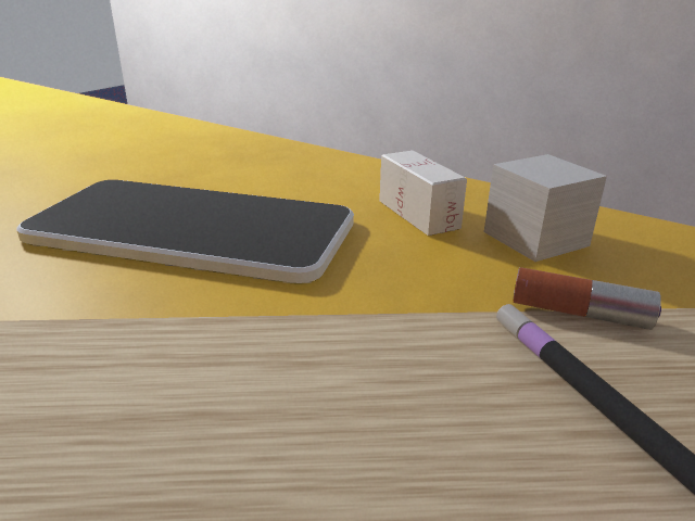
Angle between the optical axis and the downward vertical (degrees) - 62°
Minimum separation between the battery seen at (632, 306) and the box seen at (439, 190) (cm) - 6cm
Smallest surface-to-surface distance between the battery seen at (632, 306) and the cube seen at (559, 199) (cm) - 4cm
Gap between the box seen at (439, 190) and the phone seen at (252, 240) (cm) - 3cm
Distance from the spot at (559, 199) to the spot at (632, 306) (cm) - 6cm
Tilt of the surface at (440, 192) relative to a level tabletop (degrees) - 90°
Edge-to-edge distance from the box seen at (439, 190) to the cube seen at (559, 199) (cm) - 1cm
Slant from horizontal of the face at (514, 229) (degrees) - 90°
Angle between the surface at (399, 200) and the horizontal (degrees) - 90°
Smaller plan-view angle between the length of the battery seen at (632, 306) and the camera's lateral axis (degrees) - 21°
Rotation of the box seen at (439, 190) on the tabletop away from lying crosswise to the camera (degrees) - 64°
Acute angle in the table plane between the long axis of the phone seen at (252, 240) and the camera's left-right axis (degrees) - 15°
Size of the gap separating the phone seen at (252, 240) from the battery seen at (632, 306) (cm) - 8cm
